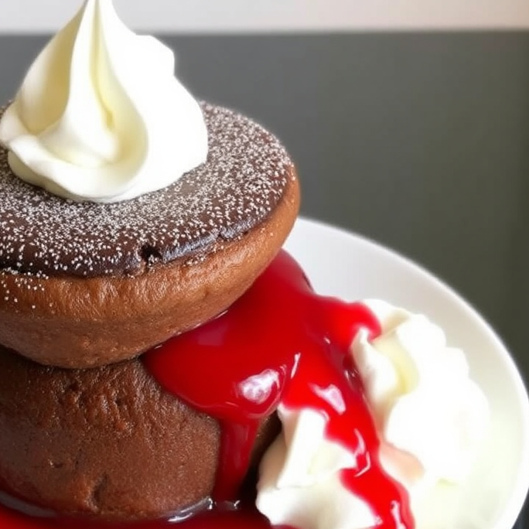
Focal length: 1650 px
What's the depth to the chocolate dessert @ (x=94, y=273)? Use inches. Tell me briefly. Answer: Close to 12 inches.
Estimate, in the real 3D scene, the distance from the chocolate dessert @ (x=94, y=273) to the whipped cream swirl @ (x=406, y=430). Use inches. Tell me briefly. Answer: Around 3 inches, point to point.
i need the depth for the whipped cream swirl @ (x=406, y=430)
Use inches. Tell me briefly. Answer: Maybe 12 inches.
